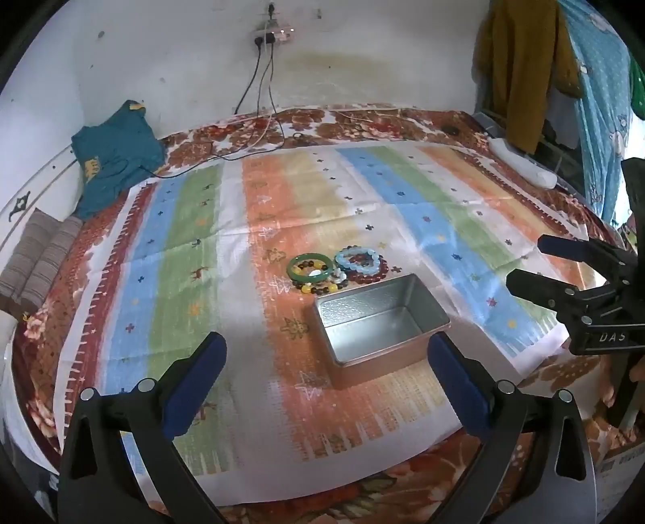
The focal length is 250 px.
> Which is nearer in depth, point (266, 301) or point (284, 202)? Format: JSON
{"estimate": "point (266, 301)"}
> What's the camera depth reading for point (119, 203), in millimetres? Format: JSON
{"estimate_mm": 560}
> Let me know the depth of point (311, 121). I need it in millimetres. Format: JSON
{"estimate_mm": 912}
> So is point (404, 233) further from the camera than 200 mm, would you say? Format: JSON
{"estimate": true}
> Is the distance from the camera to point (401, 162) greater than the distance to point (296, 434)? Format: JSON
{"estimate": true}
